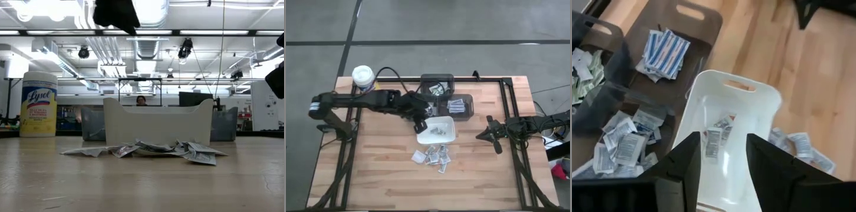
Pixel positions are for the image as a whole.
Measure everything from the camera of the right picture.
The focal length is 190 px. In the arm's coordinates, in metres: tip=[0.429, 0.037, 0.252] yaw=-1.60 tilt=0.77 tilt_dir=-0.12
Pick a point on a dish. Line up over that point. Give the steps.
Dish: at (748, 121)
Where the gripper would land: (703, 175)
Error right in the image ≈ 0.084 m
Error up in the image ≈ 0.098 m
Image right, in the arm's axes = (cos(yaw), sin(yaw)) = (cos(-1.60), sin(-1.60)) = (-0.029, -1.000)
Image up, in the arm's axes = (-sin(yaw), cos(yaw)) = (1.000, -0.029)
Move = error right × image right + error up × image up = 0.084 × (-0.029, -1.000) + 0.098 × (1.000, -0.029) = (0.096, -0.087) m
New position = tip + move = (0.429, 0.037) + (0.096, -0.087) = (0.525, -0.050) m
Length of the move = √(0.096² + (-0.087)²) = 0.130 m
Lined up to begin with (within 0.02 m)? 0.130 ≥ 0.02, so no
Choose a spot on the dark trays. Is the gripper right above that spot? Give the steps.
Dark trays: at (666, 44)
Where the gripper would land: (703, 175)
Error right in the image ≈ -0.077 m
Error up in the image ≈ 0.238 m
Image right, in the arm's axes = (cos(yaw), sin(yaw)) = (cos(-1.60), sin(-1.60)) = (-0.029, -1.000)
Image up, in the arm's axes = (-sin(yaw), cos(yaw)) = (1.000, -0.029)
Move = error right × image right + error up × image up = -0.077 × (-0.029, -1.000) + 0.238 × (1.000, -0.029) = (0.240, 0.070) m
New position = tip + move = (0.429, 0.037) + (0.240, 0.070) = (0.669, 0.107) m
Length of the move = √(0.240² + 0.070²) = 0.250 m
Lined up (within 0.02 m)? 0.250 ≥ 0.02, so no
